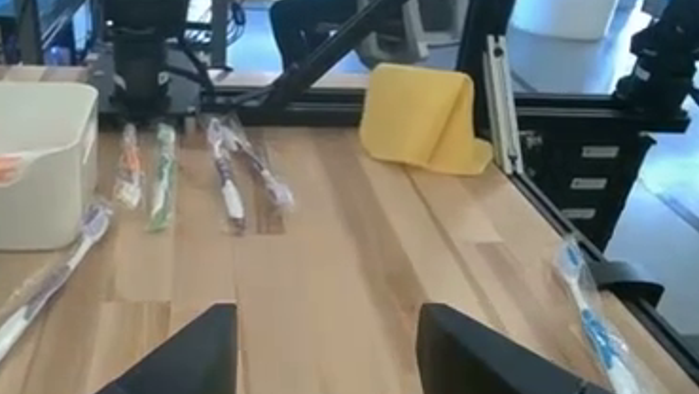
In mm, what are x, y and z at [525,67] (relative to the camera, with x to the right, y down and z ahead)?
(1015, -755, 3744)

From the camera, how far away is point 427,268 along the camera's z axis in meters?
0.465

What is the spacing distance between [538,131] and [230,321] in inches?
27.41

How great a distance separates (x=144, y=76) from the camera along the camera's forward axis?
610mm

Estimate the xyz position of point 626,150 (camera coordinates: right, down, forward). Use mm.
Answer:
(326, -54, 770)

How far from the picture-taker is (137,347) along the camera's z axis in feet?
1.158

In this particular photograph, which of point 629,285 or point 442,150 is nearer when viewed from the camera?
point 629,285

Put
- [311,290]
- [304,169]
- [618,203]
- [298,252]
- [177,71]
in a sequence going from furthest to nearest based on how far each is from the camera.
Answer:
1. [618,203]
2. [177,71]
3. [304,169]
4. [298,252]
5. [311,290]

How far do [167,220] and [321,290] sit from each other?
14.3 centimetres

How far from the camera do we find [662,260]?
2.208 metres

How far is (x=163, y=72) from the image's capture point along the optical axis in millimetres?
623

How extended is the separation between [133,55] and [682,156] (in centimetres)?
303.4

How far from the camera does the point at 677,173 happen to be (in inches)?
113.10

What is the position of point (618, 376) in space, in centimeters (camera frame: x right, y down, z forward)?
(15.8, 10.7, 37.7)

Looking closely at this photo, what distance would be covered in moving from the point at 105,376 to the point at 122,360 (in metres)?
0.014

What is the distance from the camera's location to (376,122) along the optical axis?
62.8 cm

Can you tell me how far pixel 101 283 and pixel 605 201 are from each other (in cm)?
62.8

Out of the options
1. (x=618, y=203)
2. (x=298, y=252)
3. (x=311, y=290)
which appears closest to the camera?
(x=311, y=290)

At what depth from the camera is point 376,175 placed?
59.1cm

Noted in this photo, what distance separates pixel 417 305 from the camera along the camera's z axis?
42.4cm

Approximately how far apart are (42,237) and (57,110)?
0.128 meters

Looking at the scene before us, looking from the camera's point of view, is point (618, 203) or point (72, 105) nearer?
point (72, 105)

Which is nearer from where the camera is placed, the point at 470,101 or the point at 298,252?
the point at 298,252
